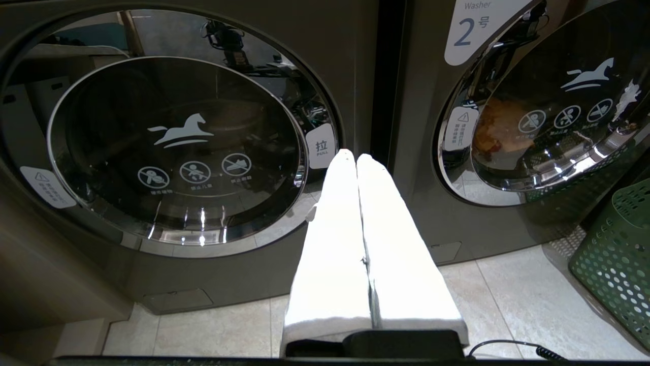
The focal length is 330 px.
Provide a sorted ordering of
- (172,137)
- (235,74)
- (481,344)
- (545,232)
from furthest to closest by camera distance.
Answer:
(545,232) > (481,344) > (172,137) > (235,74)

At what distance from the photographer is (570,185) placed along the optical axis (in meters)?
0.827

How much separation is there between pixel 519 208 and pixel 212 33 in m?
0.853

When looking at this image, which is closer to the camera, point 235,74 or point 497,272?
point 235,74

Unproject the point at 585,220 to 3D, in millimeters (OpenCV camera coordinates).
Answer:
(850, 110, 1080)

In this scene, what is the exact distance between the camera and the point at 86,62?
0.453 m

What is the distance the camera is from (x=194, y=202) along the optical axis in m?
0.670

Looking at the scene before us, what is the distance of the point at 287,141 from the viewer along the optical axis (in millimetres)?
607

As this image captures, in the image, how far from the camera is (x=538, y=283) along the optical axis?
1013 mm

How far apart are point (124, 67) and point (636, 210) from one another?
128.0cm

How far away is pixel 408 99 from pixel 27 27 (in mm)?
546

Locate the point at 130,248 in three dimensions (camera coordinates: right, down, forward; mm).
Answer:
(-426, 136, 743)

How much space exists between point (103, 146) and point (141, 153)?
57mm

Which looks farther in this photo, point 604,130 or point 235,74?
point 604,130

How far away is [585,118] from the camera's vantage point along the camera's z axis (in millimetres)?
687

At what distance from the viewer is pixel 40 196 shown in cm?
60.9

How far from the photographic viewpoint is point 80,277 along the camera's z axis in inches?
33.90

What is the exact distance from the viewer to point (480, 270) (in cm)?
105.3

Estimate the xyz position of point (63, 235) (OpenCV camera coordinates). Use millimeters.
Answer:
(-537, 100, 696)

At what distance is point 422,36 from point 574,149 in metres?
0.503

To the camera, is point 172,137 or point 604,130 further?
point 604,130

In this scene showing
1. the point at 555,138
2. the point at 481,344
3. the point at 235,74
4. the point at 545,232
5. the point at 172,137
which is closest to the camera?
the point at 235,74

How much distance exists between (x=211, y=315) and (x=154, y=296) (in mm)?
178
